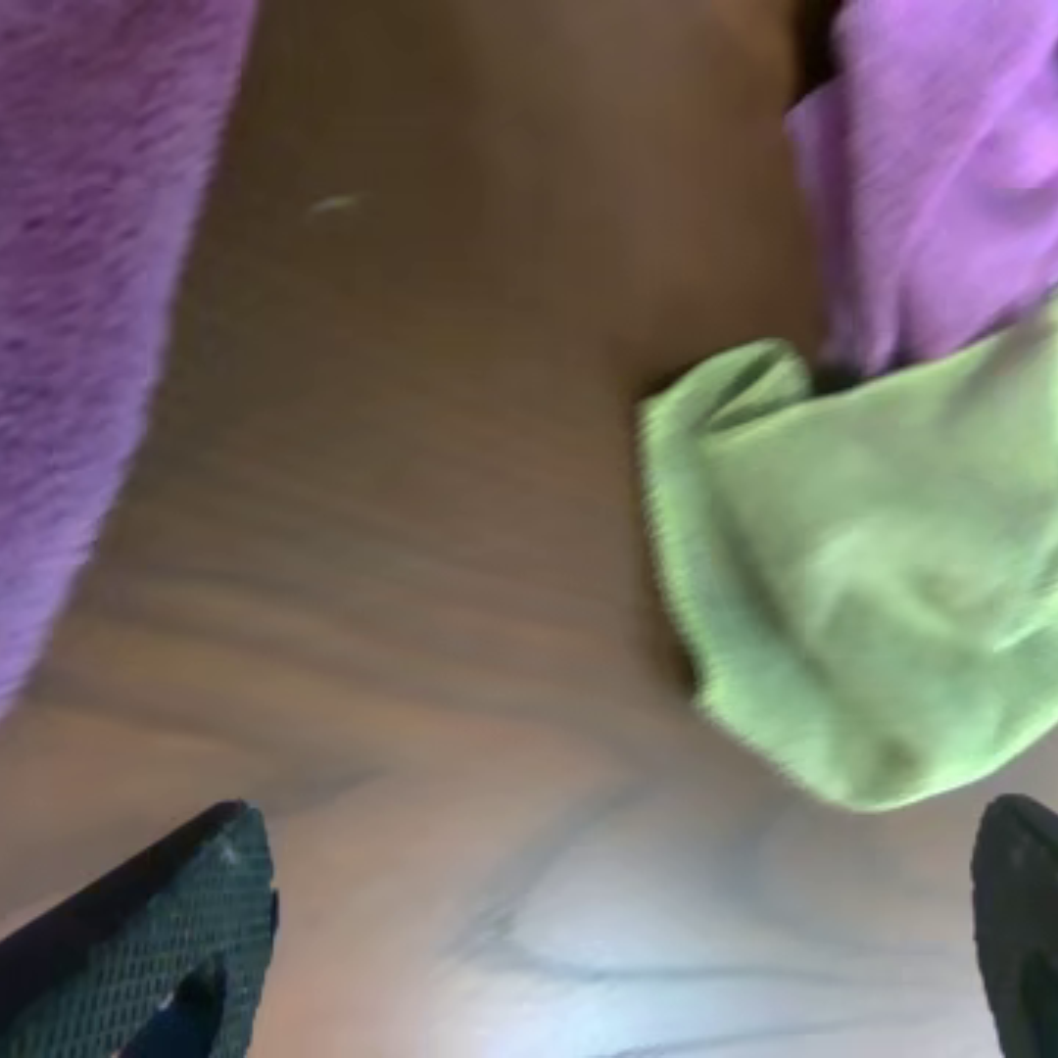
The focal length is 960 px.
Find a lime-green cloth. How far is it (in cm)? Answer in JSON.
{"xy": [906, 524], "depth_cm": 24.2}
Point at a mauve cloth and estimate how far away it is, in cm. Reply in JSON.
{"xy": [974, 136], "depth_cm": 21.9}
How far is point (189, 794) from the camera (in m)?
0.15
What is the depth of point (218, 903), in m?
0.08
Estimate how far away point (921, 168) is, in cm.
22.3
